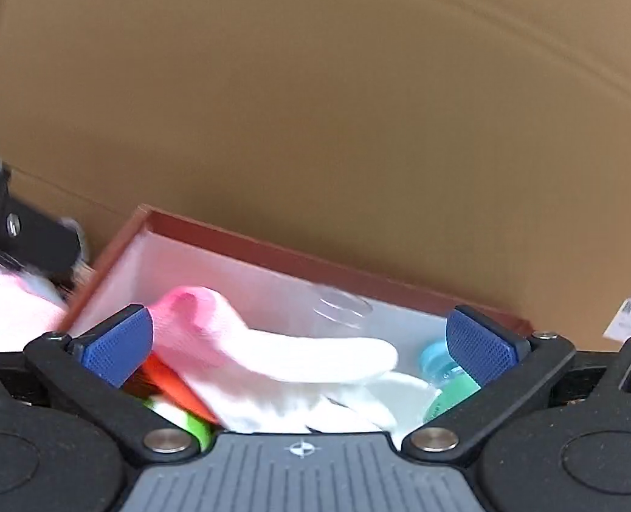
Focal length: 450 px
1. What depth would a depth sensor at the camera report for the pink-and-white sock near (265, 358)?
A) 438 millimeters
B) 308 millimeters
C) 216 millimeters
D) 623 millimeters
C) 216 millimeters
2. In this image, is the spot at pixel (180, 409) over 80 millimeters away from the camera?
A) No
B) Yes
B) Yes
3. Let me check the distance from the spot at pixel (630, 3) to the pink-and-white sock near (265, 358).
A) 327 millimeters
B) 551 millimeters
A) 327 millimeters
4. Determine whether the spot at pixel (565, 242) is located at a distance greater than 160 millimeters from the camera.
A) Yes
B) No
A) Yes
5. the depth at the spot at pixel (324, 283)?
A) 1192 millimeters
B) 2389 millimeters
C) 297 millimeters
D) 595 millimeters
C) 297 millimeters
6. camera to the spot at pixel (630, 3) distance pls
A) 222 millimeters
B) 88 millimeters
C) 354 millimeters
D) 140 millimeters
A) 222 millimeters
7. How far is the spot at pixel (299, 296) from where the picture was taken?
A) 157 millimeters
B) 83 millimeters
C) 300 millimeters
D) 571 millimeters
C) 300 millimeters
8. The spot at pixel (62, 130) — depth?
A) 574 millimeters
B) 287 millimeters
B) 287 millimeters
